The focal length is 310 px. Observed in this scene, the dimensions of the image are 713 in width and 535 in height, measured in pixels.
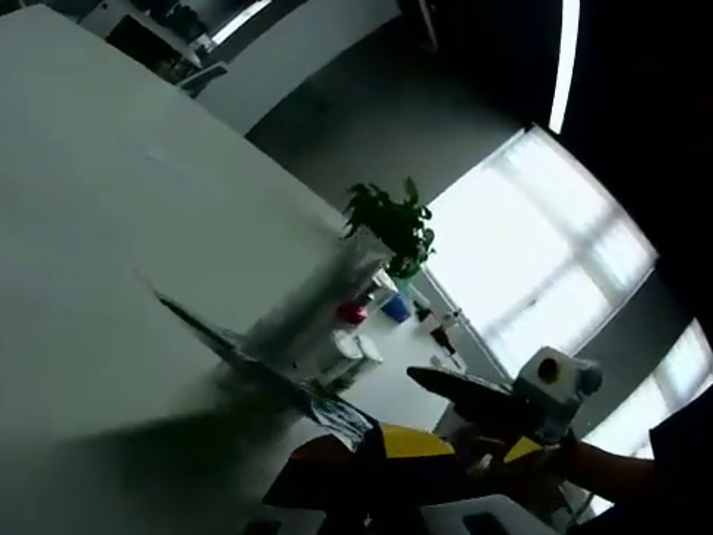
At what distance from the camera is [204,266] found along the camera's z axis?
351mm

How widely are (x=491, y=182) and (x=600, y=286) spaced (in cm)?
135.7

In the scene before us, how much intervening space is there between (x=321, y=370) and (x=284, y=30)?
3.07m

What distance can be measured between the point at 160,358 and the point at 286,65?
3.14 m

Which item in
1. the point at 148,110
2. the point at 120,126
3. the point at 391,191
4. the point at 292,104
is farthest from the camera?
the point at 292,104

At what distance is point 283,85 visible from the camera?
8.859 ft

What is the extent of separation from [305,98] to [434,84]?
5.211 ft

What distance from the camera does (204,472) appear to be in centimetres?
16.3

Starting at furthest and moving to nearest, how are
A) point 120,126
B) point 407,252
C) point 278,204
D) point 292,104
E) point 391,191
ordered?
point 292,104 > point 391,191 > point 407,252 > point 278,204 > point 120,126

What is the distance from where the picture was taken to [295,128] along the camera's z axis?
11.218 ft

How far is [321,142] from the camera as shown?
127.71 inches

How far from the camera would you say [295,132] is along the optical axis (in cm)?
340.7

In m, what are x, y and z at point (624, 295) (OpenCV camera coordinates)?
(2.280, 0.198, 1.899)

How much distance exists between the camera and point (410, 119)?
2942 mm

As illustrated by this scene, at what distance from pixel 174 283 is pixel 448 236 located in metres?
2.56

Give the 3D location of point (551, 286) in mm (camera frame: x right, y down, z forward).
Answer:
(1605, 138, 2195)

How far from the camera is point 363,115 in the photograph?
314.1 cm

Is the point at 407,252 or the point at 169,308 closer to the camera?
the point at 169,308

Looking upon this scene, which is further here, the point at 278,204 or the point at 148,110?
the point at 278,204

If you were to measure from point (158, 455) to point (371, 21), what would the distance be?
140.42 inches

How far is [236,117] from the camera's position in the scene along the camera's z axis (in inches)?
106.68

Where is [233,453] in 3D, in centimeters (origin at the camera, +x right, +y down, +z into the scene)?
(-9.8, 14.5, 19.8)

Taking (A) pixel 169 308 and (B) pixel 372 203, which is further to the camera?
(B) pixel 372 203
